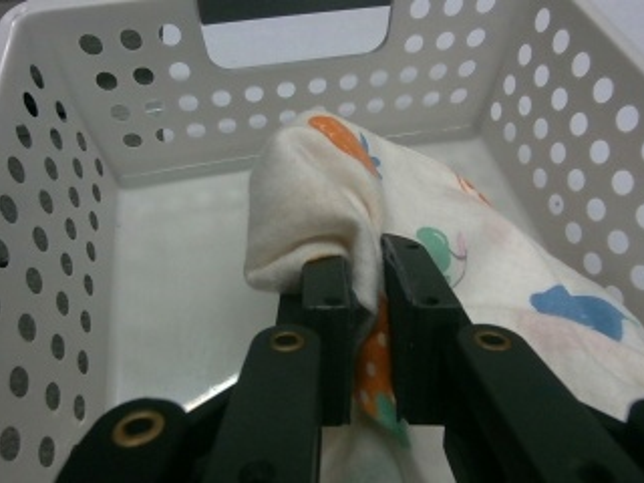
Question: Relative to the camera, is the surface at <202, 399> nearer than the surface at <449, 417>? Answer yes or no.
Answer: no

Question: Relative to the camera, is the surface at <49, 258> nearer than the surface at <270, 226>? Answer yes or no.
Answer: no

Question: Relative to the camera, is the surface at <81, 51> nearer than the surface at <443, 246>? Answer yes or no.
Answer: no

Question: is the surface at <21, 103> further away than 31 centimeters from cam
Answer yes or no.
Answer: no

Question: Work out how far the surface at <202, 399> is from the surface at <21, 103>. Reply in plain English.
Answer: Straight line: 11.9 centimeters.

